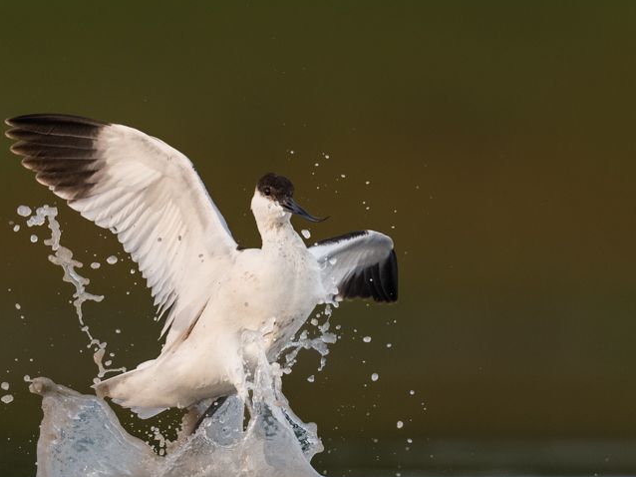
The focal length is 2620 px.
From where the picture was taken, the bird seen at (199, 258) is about 3.11 m away.
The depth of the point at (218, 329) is 3.05 m.
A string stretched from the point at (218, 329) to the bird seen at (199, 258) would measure 0.11 m.
